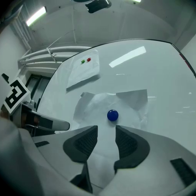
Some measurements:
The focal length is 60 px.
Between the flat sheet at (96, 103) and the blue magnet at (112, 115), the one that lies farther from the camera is the flat sheet.
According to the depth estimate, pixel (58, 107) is 0.28 m from the camera.
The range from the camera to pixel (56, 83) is 0.43 m.
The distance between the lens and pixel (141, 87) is 0.14 m.
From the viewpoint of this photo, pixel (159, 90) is 0.11 m away.
